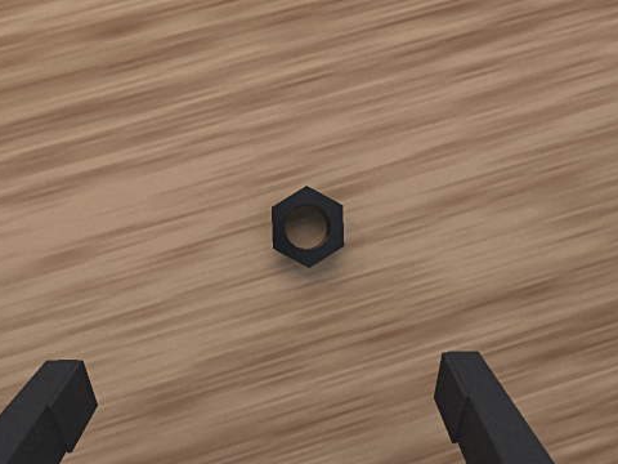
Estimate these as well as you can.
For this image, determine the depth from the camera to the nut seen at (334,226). About 206 millimetres.
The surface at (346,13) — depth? That's 228 millimetres.
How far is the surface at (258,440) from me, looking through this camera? It's 222 millimetres away.
